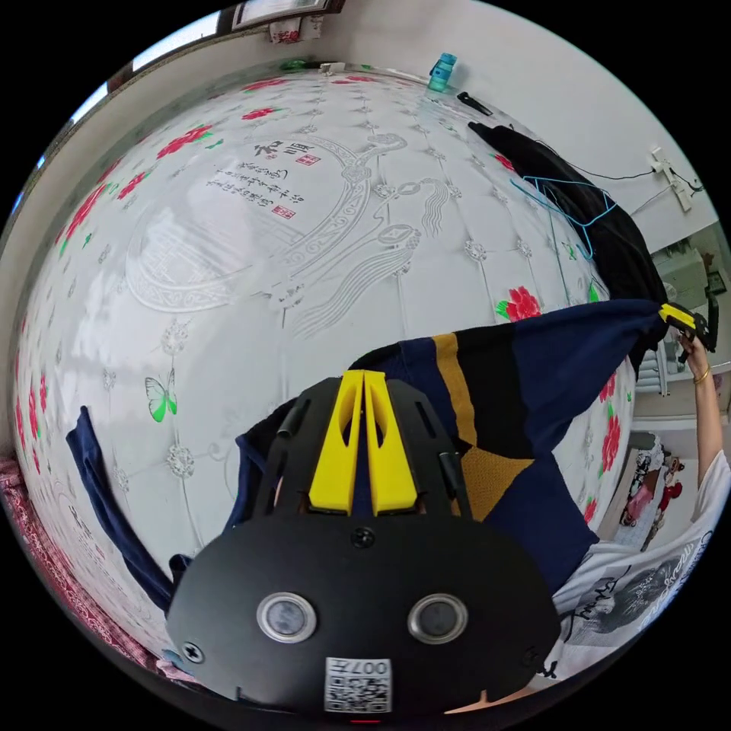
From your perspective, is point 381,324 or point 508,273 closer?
point 381,324

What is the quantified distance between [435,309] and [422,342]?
0.151 feet

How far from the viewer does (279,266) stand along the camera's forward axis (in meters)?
0.19

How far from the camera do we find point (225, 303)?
0.572ft

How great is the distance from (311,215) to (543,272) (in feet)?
1.18

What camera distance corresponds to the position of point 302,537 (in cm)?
4.5

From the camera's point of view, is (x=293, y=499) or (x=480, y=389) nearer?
(x=293, y=499)

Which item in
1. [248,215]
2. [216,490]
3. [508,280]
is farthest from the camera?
[508,280]

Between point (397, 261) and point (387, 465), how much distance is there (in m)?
0.21

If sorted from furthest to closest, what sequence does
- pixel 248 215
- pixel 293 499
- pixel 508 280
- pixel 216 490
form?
1. pixel 508 280
2. pixel 248 215
3. pixel 216 490
4. pixel 293 499

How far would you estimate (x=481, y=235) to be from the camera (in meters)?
0.24

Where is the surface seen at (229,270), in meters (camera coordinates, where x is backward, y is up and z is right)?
(-0.178, 0.104, -0.144)

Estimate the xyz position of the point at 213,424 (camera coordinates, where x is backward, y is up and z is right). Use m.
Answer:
(-0.160, -0.047, -0.141)

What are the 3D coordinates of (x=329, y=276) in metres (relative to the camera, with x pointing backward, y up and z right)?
(-0.196, 0.093, -0.039)

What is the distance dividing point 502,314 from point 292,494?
27.6cm

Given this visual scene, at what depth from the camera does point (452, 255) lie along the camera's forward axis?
0.744 feet

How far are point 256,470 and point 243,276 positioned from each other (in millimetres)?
183

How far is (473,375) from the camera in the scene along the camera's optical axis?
20.8 cm

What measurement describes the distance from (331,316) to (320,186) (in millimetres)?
188

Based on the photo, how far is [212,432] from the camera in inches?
6.25

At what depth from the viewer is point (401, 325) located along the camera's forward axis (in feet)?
0.66

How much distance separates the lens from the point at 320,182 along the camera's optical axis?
21.0cm

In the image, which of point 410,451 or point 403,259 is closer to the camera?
point 410,451
